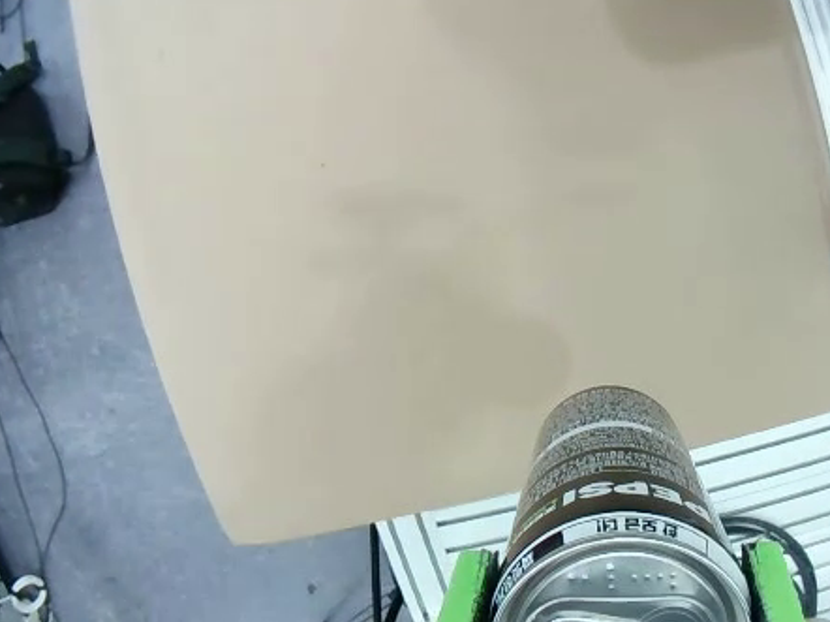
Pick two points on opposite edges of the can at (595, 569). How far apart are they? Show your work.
Physical size: about 4.4 cm
Endpoints: (502, 569), (742, 569)
Size in the image = 742 - 502 = 240 px
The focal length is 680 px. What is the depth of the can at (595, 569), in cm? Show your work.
Depth = focal length * physical size / size in the image = 680 * 4.4 / 240 = 12.5 cm
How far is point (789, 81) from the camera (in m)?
0.387
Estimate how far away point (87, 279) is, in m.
1.368
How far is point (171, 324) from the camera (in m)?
0.457
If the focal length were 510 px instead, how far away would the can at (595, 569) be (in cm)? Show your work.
Depth = focal length * physical size / size in the image = 510 * 4.4 / 240 = 9.3 cm
